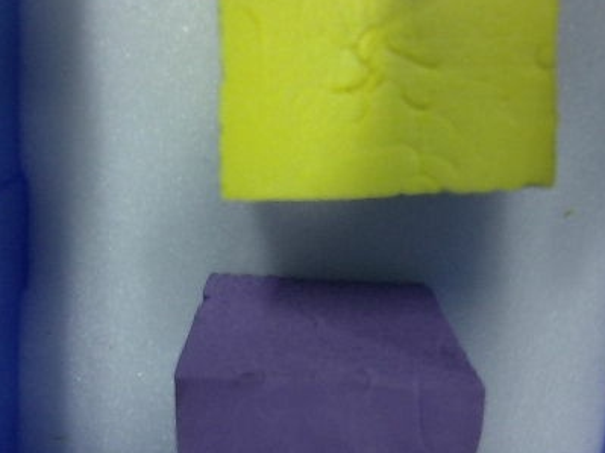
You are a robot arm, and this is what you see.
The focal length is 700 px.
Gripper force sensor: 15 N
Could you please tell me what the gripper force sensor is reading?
The gripper force sensor is reading 15 N.

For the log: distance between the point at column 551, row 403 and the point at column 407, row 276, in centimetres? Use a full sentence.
The actual distance between the point at column 551, row 403 and the point at column 407, row 276 is close to 5.8 centimeters.

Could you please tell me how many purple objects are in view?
There is one purple object in view.

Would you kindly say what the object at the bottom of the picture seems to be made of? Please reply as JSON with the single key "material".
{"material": "foam"}

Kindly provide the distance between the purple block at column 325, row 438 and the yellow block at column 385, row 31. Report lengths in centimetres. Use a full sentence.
The actual distance between the purple block at column 325, row 438 and the yellow block at column 385, row 31 is close to 8.0 centimeters.

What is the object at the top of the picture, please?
A yellow block

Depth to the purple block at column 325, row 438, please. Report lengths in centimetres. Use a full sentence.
The camera is separated from the purple block at column 325, row 438 by 14.2 centimeters.

